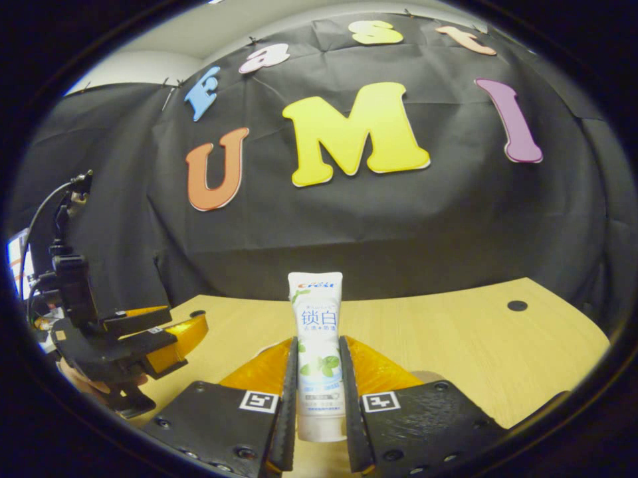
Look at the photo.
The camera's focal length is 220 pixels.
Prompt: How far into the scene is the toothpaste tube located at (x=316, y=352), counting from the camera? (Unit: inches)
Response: 4.3 inches or so.

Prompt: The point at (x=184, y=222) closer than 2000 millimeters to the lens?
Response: Yes.

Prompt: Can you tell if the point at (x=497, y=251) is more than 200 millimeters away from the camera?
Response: Yes.

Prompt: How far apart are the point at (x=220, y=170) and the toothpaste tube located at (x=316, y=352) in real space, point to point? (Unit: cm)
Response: They're about 73.0 centimeters apart.

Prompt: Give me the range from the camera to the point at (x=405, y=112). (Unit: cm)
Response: 42.2 centimeters, roughly.

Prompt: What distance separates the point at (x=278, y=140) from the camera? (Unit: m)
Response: Its depth is about 0.572 meters.

